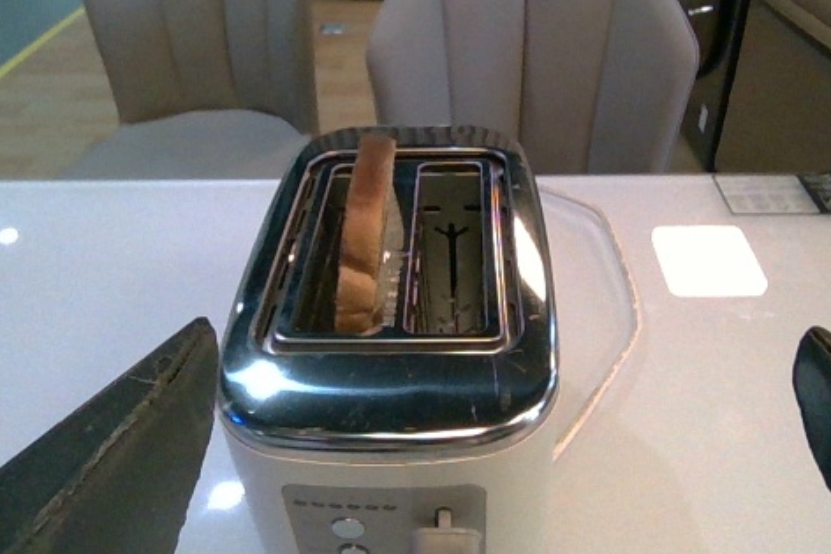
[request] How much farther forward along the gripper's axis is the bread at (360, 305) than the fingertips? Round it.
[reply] About 7 inches, forward only.
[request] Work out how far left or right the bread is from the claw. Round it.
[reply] Roughly 2 inches to the left for the bread.
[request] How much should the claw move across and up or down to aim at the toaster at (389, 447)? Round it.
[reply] 1 inch to the left and 6 inches down to line up with the toaster at (389, 447).
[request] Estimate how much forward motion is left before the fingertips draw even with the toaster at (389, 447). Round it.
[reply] 4 inches.
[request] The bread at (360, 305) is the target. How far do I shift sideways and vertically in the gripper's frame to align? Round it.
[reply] To center the bread at (360, 305) on the tool axis, the gripper moves 2 inches to the left and 5 inches down.
